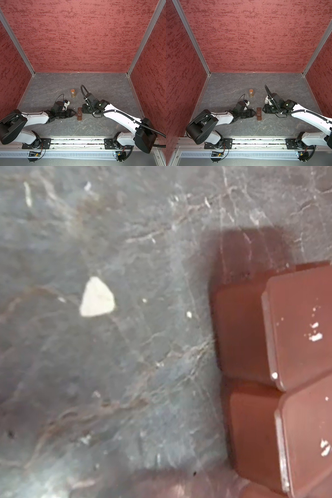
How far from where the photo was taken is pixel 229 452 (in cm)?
13.0

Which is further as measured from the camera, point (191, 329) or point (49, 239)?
point (191, 329)

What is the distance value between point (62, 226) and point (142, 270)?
0.071 ft

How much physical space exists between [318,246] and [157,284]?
0.08 metres

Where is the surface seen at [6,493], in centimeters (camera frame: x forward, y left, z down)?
(9.2, 3.1, 3.0)

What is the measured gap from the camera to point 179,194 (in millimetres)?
117

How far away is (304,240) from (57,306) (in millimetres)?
94

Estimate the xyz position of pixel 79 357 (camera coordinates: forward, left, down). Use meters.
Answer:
(0.101, 0.019, 0.005)

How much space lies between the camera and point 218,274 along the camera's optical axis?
4.97 inches

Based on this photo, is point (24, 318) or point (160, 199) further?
point (160, 199)

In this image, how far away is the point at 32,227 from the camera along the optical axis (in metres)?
0.09

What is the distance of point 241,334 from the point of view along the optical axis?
11.5 cm

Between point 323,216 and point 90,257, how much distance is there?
0.324ft

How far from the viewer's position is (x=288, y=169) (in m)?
0.15

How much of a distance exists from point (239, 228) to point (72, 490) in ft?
0.27

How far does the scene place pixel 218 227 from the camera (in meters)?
0.13

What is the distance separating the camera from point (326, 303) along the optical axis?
0.396ft

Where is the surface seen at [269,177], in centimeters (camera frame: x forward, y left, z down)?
(14.0, -3.4, -4.7)

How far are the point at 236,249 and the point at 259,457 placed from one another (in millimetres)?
57

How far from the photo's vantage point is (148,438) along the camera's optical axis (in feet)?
0.37
